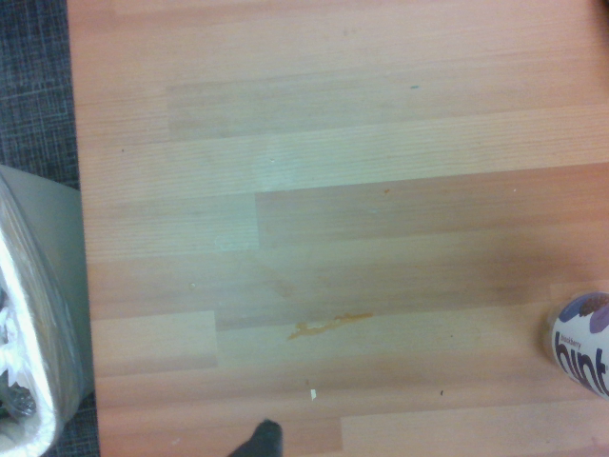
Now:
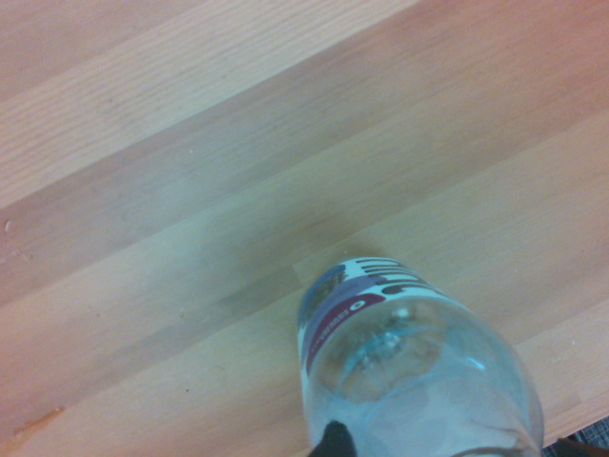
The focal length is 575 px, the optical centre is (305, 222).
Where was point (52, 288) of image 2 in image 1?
[396, 239]
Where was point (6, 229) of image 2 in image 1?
[384, 193]
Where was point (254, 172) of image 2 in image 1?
[548, 217]
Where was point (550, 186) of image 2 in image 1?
out of view
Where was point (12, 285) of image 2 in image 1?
[374, 228]
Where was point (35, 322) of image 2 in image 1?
[378, 255]
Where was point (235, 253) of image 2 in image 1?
[516, 262]
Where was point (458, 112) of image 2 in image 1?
out of view
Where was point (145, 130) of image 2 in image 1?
[490, 166]
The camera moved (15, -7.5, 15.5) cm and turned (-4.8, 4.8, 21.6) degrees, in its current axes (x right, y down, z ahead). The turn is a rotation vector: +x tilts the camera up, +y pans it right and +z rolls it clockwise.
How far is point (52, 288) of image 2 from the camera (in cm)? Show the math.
In image 1: (396, 239)
Lens distortion: small
With the camera's turn undone = (396, 239) rotated by (4.8, -4.8, -21.6) degrees = (339, 166)
Disparity in x = 339 - 52 = 287 px
Pixels from centre = 339 - 305 = 34 px
Depth = (focal length * move right - pixels from centre * move ahead) / disparity = (575 * 15 - 34 * 15.5) / 287 = (8625 - 527) / 287 = 8098 / 287 = 28.2 cm
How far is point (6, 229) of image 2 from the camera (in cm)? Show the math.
In image 1: (384, 193)
Lens distortion: small
With the camera's turn undone = (384, 193) rotated by (4.8, -4.8, -21.6) degrees = (312, 128)
Disparity in x = 312 - 6 = 306 px
Pixels from centre = 312 - 305 = 7 px
Depth = (focal length * move right - pixels from centre * move ahead) / disparity = (575 * 15 - 7 * 15.5) / 306 = (8625 - 108.5) / 306 = 8516.5 / 306 = 27.8 cm
